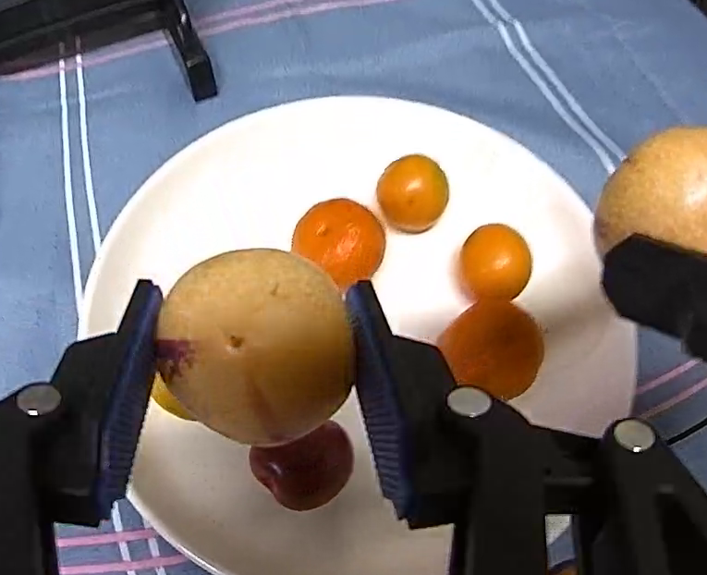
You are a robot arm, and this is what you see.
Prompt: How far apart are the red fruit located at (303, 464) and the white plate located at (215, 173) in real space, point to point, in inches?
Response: 6.2

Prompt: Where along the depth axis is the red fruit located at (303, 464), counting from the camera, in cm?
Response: 20.8

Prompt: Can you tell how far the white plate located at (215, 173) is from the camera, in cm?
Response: 28.3

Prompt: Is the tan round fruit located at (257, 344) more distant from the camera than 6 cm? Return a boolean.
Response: True

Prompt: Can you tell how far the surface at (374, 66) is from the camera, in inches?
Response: 13.7

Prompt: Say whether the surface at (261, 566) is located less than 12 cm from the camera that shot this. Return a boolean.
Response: False

